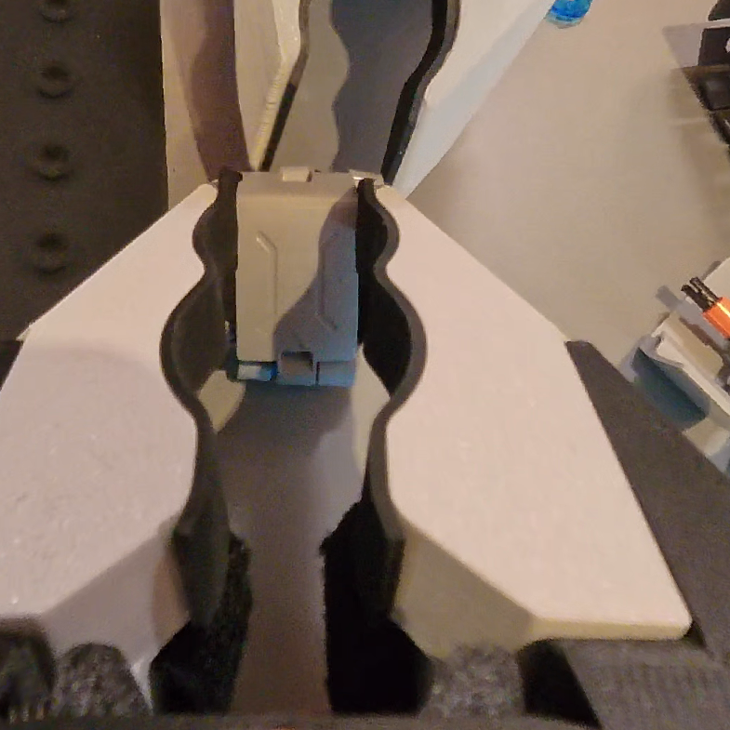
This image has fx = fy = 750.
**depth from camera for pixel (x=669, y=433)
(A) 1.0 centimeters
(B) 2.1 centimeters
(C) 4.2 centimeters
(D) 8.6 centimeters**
D

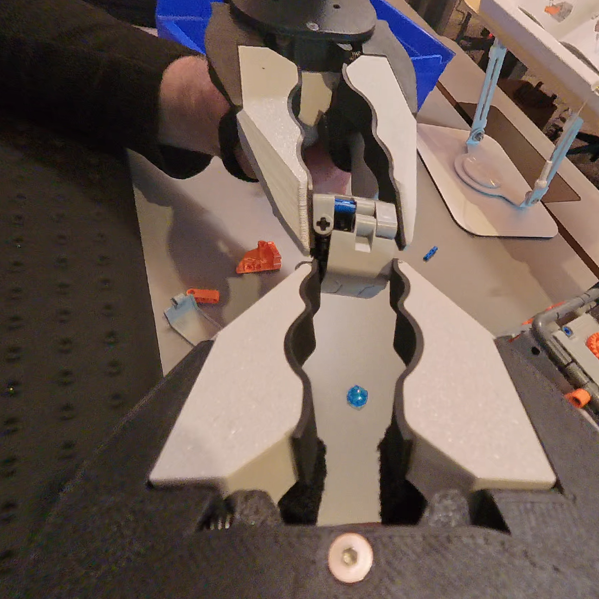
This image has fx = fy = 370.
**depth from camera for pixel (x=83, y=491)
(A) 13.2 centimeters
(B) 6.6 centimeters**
B

